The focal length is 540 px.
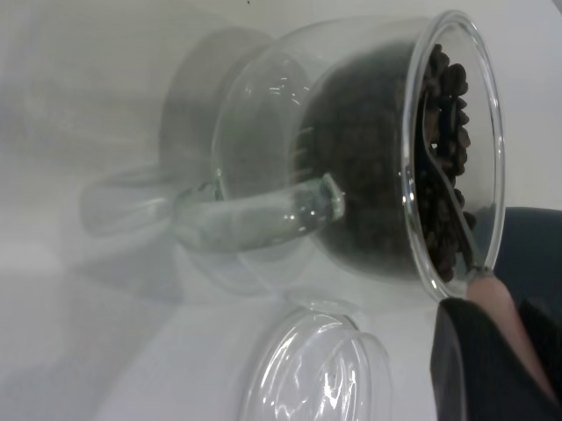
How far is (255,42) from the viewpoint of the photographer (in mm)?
211

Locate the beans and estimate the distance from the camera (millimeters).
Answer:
(448, 132), 188 millimeters

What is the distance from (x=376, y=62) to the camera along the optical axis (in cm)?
15.4

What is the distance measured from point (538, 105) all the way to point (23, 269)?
57.5 centimetres

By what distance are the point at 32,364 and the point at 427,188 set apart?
5.01 inches

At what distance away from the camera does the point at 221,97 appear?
0.638 feet

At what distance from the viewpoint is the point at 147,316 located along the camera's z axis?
170mm

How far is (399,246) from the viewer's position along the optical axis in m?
0.143

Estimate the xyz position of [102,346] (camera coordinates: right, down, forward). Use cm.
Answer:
(-5.4, 3.8, 15.8)

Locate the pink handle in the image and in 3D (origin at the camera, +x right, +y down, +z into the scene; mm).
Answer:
[504, 317], at (45, 21, 112)

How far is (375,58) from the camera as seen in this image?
0.157m

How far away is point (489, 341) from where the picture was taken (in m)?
0.104

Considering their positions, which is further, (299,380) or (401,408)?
(401,408)

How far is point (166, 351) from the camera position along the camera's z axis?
17.6cm

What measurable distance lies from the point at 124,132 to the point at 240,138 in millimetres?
44

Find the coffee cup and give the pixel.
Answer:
(290, 202)

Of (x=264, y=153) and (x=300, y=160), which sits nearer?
(x=300, y=160)

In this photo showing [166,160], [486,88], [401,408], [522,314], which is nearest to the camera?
[522,314]

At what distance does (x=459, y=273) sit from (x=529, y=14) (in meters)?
0.477

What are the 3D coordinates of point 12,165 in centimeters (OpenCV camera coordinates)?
(-6.9, -1.3, 13.7)
